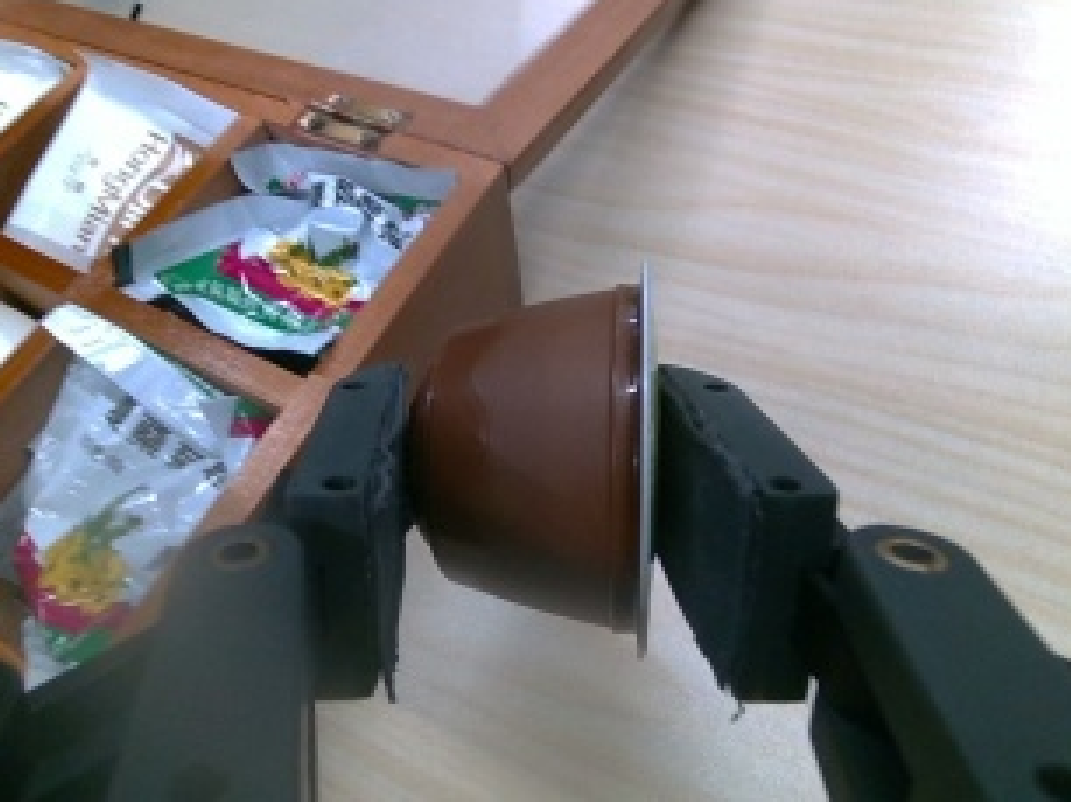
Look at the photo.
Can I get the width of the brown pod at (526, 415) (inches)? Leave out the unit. 1.1
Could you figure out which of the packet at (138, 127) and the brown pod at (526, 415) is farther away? packet
